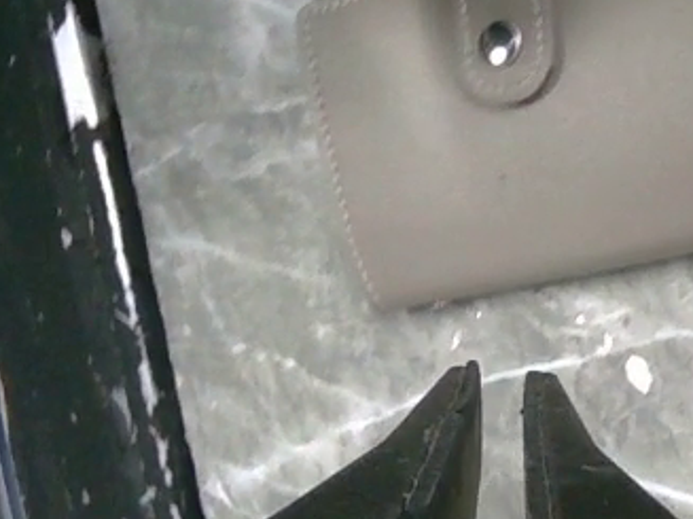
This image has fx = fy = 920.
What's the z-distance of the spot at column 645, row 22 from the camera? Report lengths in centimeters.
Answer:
It's roughly 17.5 cm from the lens.
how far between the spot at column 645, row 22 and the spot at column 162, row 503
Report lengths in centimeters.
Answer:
Somewhere around 19.4 cm.
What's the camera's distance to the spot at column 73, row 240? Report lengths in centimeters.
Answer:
I'd estimate 28.9 cm.
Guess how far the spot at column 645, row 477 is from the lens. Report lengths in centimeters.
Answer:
Looks like 20.6 cm.
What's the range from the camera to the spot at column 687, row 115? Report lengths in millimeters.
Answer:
173 mm or so.
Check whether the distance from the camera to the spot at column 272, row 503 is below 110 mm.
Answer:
Nope
